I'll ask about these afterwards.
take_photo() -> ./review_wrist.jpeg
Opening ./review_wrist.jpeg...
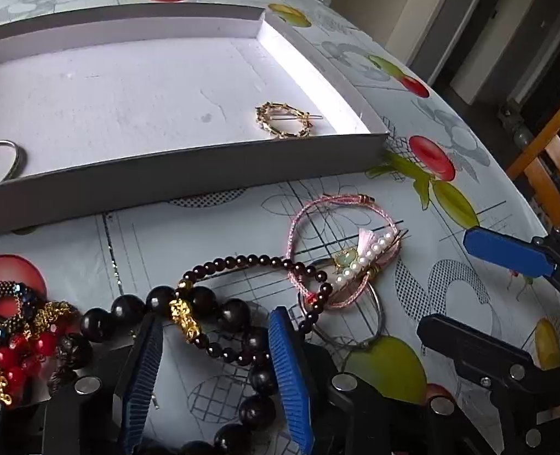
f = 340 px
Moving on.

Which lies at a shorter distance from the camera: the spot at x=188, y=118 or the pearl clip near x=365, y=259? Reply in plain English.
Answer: Comparing the spot at x=188, y=118 and the pearl clip near x=365, y=259, the smaller distance from the camera belongs to the pearl clip near x=365, y=259.
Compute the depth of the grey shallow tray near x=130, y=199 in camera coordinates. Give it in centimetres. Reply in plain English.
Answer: The distance between the camera and the grey shallow tray near x=130, y=199 comes out to 14.9 cm.
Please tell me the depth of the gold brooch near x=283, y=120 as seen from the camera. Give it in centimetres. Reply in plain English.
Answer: Looking through the camera, the gold brooch near x=283, y=120 is about 23.0 cm away.
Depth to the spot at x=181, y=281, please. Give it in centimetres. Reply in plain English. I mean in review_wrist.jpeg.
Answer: The spot at x=181, y=281 is at a depth of 12.9 cm.
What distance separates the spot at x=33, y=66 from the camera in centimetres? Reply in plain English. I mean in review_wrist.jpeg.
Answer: In camera coordinates, the spot at x=33, y=66 has a depth of 19.4 cm.
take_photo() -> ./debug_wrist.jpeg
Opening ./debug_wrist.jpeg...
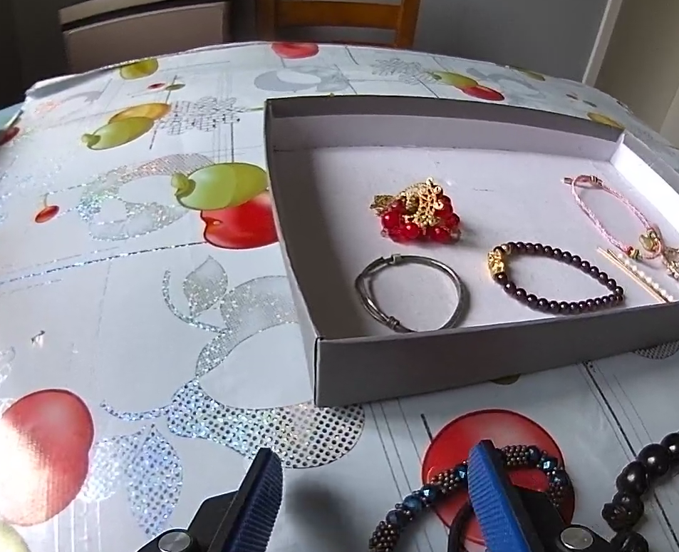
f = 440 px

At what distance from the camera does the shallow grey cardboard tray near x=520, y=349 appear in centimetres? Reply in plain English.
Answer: The depth of the shallow grey cardboard tray near x=520, y=349 is 14.2 cm.
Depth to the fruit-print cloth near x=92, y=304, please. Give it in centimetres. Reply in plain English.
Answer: From the viewpoint of this photo, the fruit-print cloth near x=92, y=304 is 17.7 cm away.
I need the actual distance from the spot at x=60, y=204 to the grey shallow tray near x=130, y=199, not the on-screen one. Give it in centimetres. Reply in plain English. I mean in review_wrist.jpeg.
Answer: Going straight from the spot at x=60, y=204 to the grey shallow tray near x=130, y=199 covers 3.4 cm.
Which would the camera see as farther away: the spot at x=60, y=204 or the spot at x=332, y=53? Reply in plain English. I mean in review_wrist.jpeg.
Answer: Ranking the spot at x=60, y=204 and the spot at x=332, y=53 by depth, the farther comes out as the spot at x=332, y=53.
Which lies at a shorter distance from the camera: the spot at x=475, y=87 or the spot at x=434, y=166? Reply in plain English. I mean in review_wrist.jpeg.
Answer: Of the spot at x=475, y=87 and the spot at x=434, y=166, the lower depth value goes to the spot at x=434, y=166.
